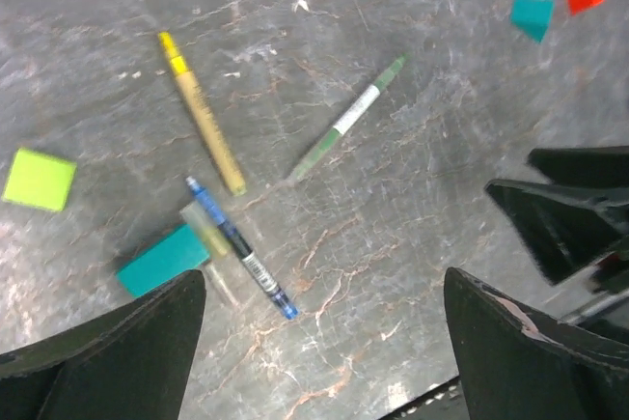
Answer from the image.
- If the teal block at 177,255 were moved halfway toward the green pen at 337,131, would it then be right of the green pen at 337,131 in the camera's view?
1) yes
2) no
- 2) no
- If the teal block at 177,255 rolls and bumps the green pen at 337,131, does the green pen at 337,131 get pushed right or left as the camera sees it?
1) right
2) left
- 1) right
